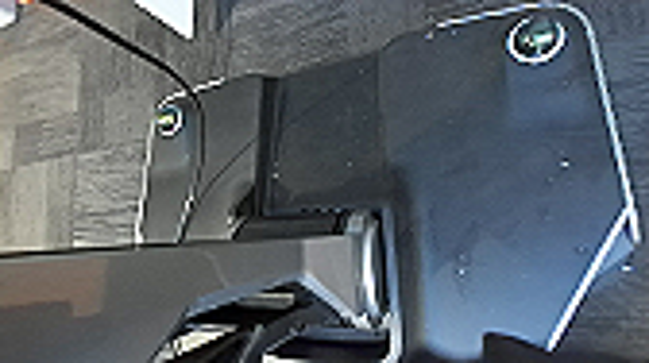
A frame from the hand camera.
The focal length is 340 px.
[INFO] depth at the spot at (322, 229): 35.0 centimetres
[INFO] depth at the spot at (392, 175): 41.9 centimetres
[INFO] depth at the spot at (310, 133): 51.7 centimetres
